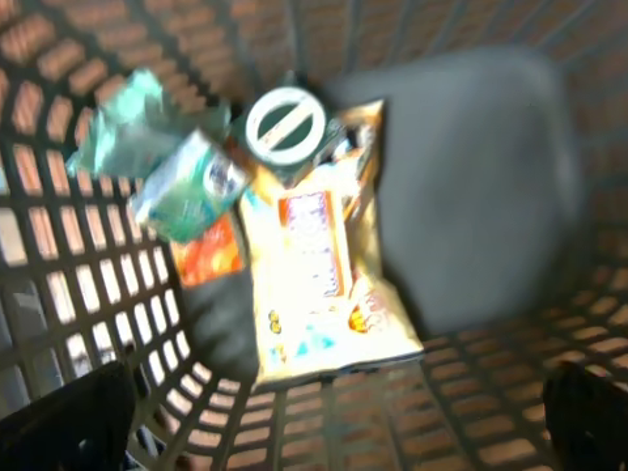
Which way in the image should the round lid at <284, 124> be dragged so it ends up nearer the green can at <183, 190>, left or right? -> left
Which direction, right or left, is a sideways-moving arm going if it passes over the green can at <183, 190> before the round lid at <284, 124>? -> right
